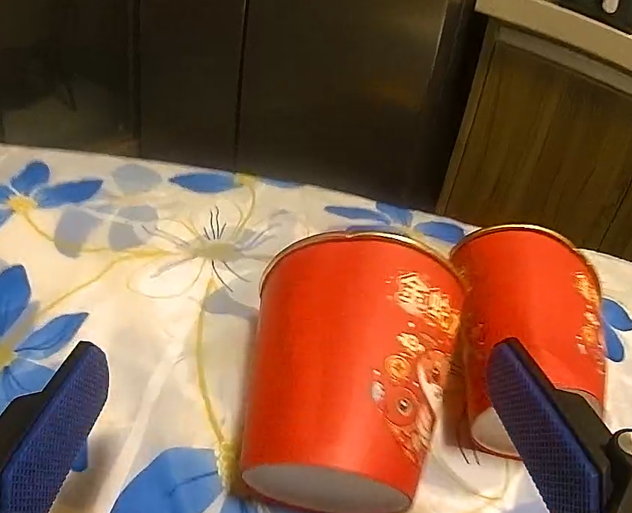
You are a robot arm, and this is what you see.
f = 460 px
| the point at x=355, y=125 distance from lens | 0.73 m. |
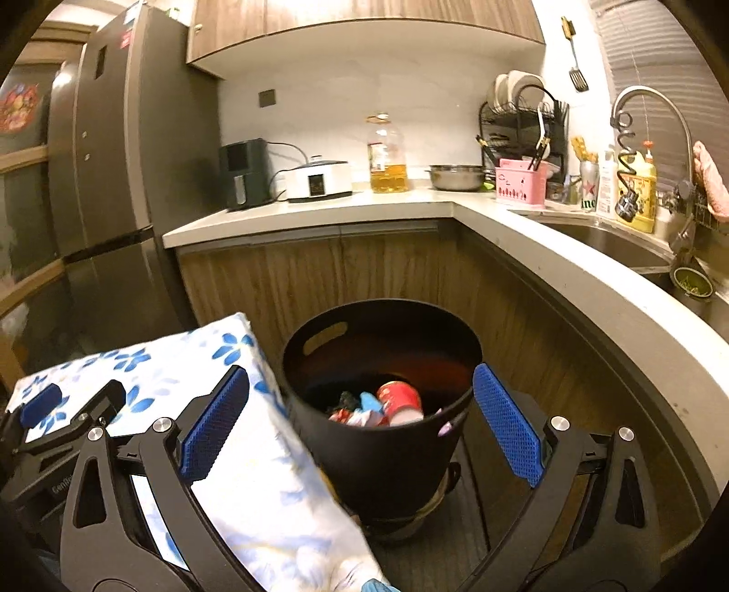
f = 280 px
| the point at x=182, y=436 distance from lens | 0.06 m. |
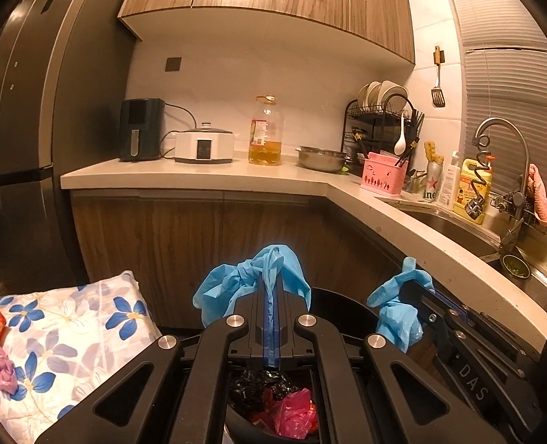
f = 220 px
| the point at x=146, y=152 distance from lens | 0.84 m. |
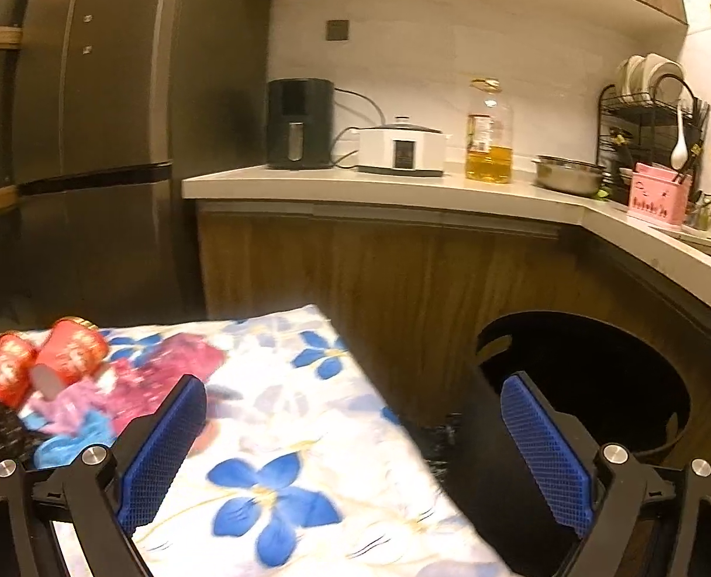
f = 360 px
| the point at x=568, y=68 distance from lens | 1.01 m. |
